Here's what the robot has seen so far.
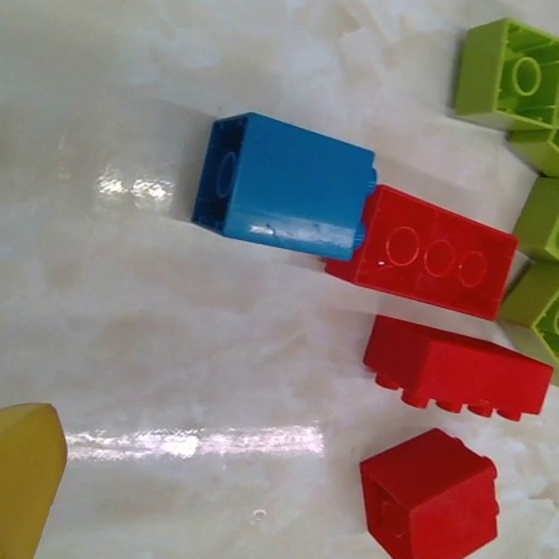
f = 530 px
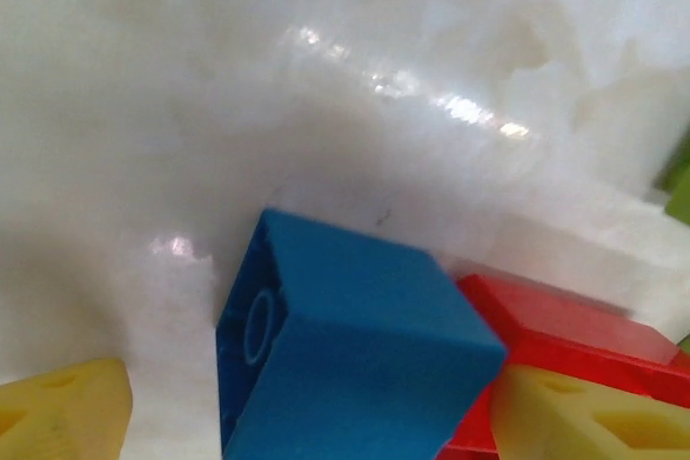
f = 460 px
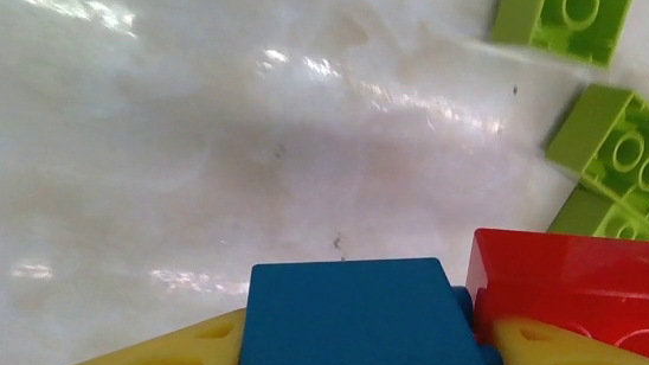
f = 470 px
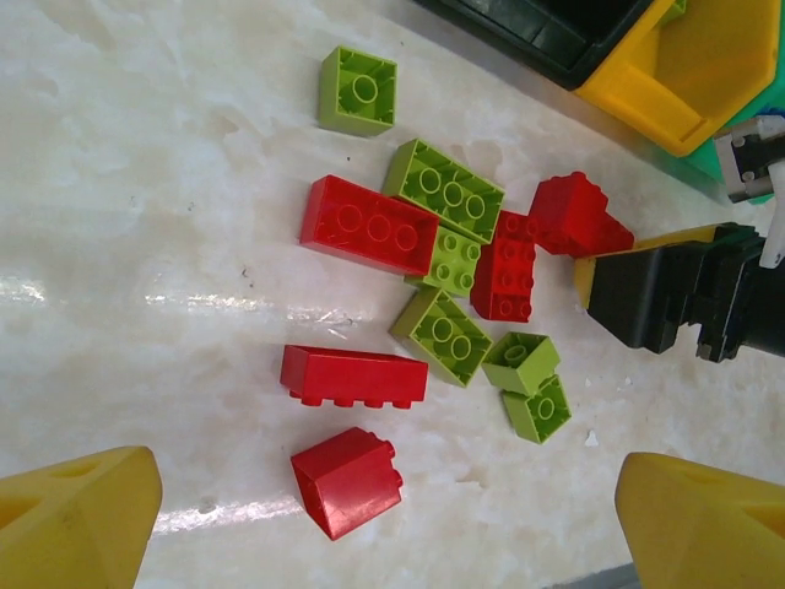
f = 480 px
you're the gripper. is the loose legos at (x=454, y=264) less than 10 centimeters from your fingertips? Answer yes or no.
No

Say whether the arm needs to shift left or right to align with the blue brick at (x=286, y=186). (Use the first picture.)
Looks like left.

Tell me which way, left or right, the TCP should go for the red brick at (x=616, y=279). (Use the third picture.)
Right, no doubt.

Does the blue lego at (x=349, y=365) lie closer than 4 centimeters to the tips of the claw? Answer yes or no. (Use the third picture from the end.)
Yes

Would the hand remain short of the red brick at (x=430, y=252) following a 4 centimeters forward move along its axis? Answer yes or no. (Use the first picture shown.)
Yes

